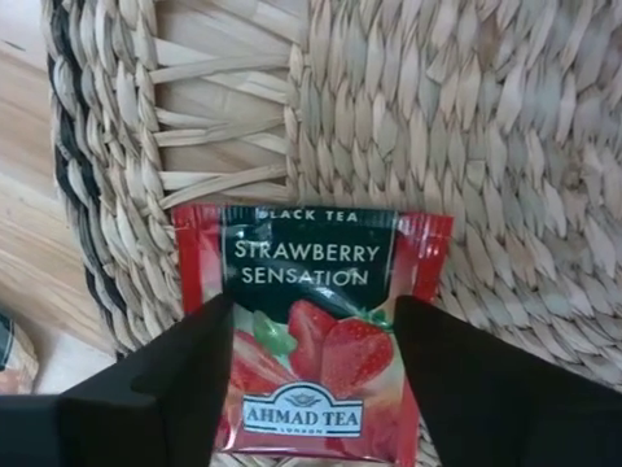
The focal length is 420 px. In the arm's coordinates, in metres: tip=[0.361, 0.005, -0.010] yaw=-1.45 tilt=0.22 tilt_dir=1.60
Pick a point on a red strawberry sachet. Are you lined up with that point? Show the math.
Red strawberry sachet: pixel (314, 266)
Going straight down, the gripper lands at: (317, 307)
Gap right in the image ~ 0.000 m
Gap up in the image ~ 0.016 m
Image right, in the arm's axes = (cos(yaw), sin(yaw)) = (cos(-1.45), sin(-1.45)) = (0.121, -0.993)
Image up, in the arm's axes = (-sin(yaw), cos(yaw)) = (0.993, 0.121)
Move = gap right * image right + gap up * image up = 0.000 * (0.121, -0.993) + 0.016 * (0.993, 0.121) = (0.016, 0.002) m
Goal = tip + move = (0.361, 0.005) + (0.016, 0.002) = (0.377, 0.007) m
Length of the move = sqrt(0.016**2 + 0.002**2) = 0.016 m
Lined up (within 0.02 m)? 0.016 < 0.02, so yes
